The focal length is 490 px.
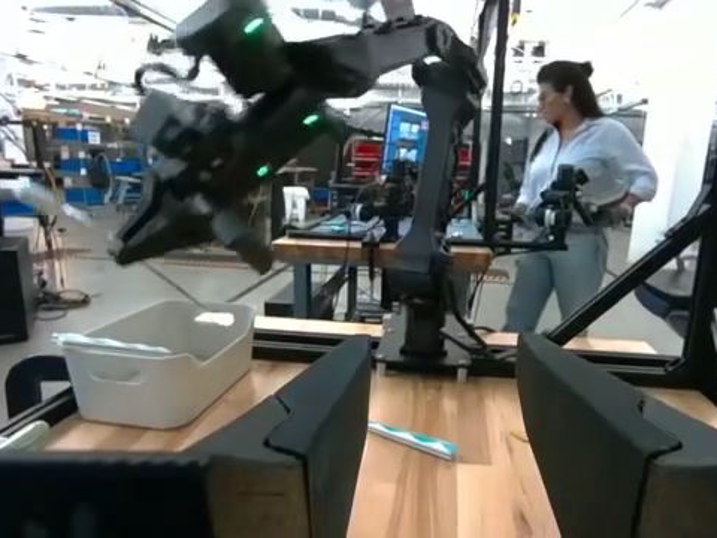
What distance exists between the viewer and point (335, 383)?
0.259ft

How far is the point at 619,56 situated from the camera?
431.9 cm

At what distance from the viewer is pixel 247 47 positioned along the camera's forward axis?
0.365 meters

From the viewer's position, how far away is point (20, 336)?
321.5 centimetres

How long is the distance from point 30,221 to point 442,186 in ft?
16.145

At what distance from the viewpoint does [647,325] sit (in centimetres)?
283.6

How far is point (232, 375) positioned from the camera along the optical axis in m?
0.603

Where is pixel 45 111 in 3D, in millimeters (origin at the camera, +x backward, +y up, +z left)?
(-4955, 1518, 2992)

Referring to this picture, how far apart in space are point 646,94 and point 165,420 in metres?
5.042

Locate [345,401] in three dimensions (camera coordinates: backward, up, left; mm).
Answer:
(-77, -21, 2)

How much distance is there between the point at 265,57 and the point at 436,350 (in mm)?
425

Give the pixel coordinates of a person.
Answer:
(611, 154)

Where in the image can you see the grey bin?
(157, 359)

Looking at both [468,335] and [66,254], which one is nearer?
[468,335]

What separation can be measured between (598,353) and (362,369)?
2.198ft

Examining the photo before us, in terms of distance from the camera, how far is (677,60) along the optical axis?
13.308ft

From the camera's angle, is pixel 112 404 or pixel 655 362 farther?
pixel 655 362

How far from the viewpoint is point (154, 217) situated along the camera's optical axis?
0.408 meters
